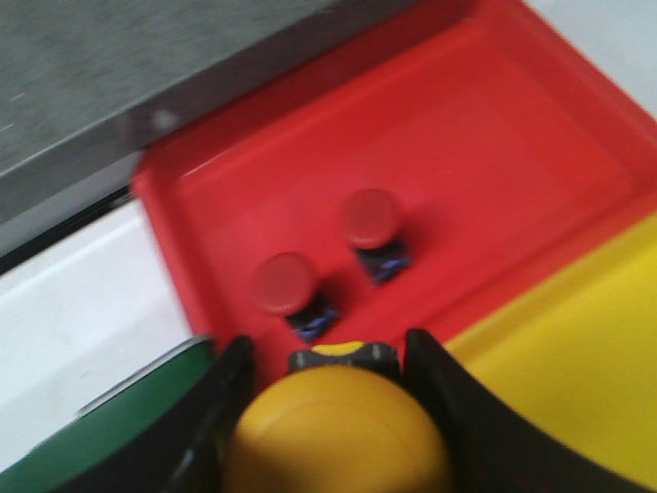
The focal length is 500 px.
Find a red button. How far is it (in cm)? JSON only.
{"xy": [371, 218], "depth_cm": 29.3}
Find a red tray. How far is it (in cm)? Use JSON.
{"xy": [514, 156], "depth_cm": 37.9}
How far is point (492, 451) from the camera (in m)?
0.069
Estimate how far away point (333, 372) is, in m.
0.086
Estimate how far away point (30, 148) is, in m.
0.343
